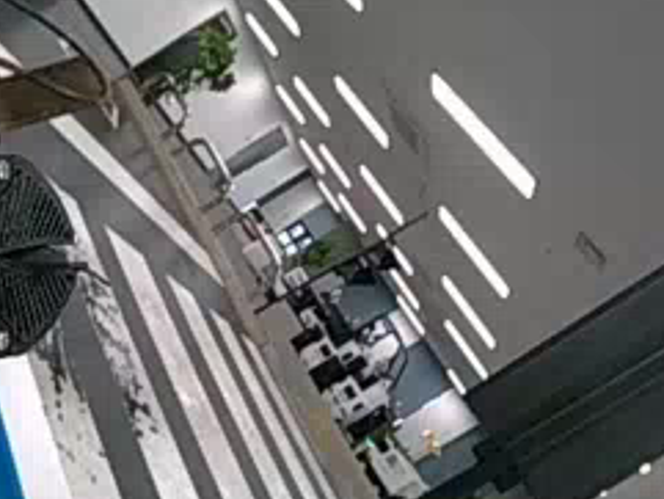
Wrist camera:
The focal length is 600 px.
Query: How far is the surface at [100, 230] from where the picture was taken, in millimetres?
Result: Somewhere near 3612 mm.
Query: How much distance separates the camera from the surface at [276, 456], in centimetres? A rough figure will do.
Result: Its depth is about 457 cm.
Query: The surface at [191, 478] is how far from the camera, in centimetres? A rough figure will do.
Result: The surface at [191, 478] sits about 272 cm away.
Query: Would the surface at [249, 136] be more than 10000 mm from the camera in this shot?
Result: No.
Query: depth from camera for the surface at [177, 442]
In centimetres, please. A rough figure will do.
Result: Roughly 280 cm from the viewpoint.
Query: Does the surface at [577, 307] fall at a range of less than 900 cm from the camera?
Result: Yes.
